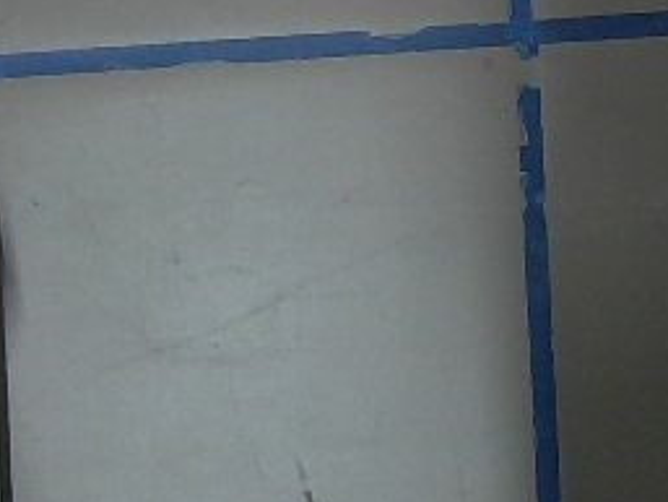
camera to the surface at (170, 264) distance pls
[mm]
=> Approximately 508mm.
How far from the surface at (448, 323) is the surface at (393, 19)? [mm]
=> Approximately 128mm.
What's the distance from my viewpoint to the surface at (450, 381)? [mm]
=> Approximately 509mm.
